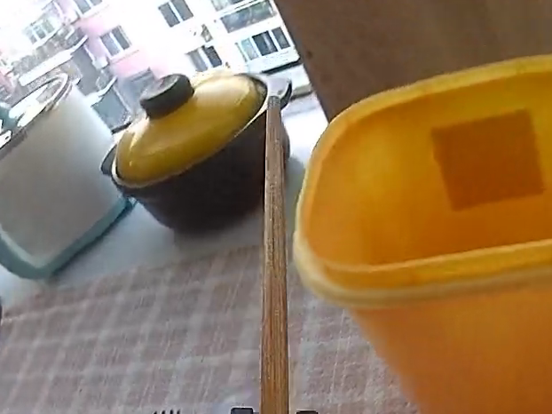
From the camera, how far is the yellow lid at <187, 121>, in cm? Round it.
Depth: 44 cm.
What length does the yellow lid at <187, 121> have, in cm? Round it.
14 cm or so.
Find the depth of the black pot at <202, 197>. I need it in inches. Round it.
Maybe 18 in.
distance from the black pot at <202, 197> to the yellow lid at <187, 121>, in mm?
My estimate is 65 mm.
